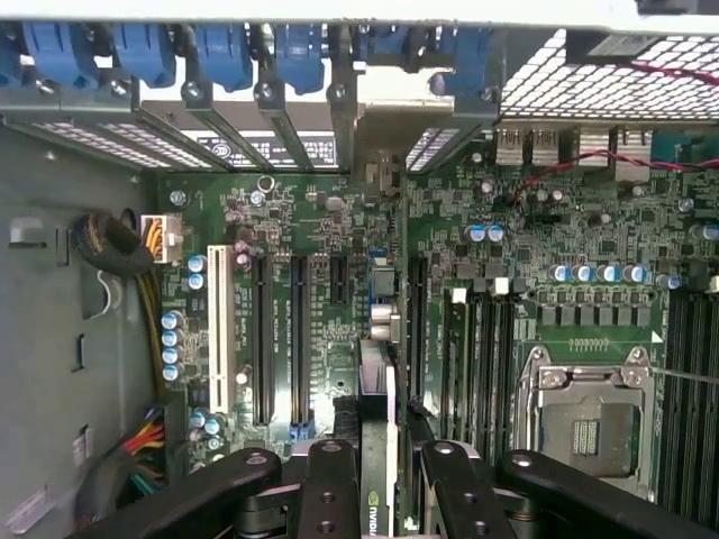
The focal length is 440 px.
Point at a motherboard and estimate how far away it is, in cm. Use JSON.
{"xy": [520, 305], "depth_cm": 23.7}
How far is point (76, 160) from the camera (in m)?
0.173
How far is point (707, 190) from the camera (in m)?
0.236
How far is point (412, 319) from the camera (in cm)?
23.4
